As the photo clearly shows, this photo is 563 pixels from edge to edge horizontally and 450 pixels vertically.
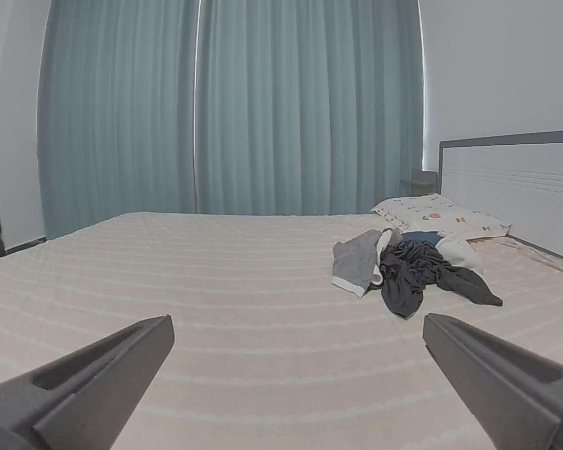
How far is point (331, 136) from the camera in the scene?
1853 millimetres

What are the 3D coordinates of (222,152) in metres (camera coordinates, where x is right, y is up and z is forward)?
(-0.435, 0.518, 1.921)

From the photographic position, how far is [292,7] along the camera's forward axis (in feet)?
5.30

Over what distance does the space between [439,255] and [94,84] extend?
261.5cm

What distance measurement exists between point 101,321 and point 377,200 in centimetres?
186.5

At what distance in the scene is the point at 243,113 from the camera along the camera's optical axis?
6.039 ft

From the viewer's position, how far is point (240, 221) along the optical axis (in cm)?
152.6

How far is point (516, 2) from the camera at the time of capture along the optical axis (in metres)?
0.66

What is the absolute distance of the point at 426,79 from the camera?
1.65 m

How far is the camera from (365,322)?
566mm

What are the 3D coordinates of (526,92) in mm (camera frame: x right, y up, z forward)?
(984, 502, 761)

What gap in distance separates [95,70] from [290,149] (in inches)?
70.19

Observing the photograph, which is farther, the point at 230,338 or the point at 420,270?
the point at 420,270

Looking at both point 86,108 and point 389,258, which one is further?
point 86,108

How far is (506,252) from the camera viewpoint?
850 millimetres

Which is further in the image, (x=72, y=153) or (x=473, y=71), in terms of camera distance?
(x=72, y=153)

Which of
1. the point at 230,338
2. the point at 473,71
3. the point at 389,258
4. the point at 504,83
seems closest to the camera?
the point at 230,338

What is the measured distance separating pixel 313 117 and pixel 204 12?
3.899 feet

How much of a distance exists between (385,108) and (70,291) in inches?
80.45

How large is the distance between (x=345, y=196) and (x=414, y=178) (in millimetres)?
540

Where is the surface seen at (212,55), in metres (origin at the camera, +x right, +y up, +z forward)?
(-0.525, 1.229, 1.739)

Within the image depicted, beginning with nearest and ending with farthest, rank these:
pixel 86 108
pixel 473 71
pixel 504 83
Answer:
1. pixel 504 83
2. pixel 473 71
3. pixel 86 108

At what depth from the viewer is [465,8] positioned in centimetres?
101.7
